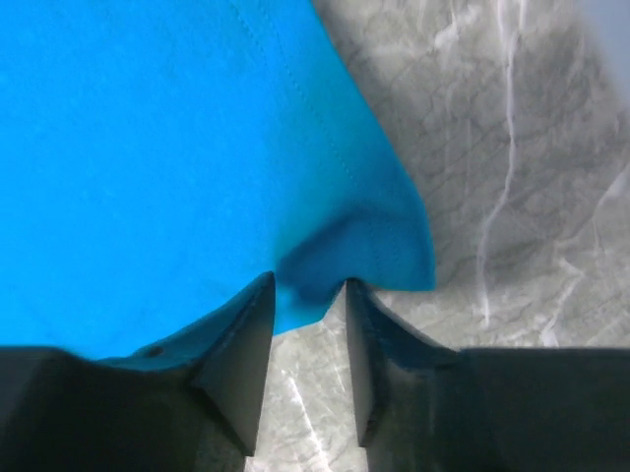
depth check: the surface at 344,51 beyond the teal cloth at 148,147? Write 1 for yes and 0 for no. 0
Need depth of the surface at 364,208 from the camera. 13.2 centimeters
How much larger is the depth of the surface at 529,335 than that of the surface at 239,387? 4.8 centimeters
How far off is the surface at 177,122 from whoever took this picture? 13.1 centimeters
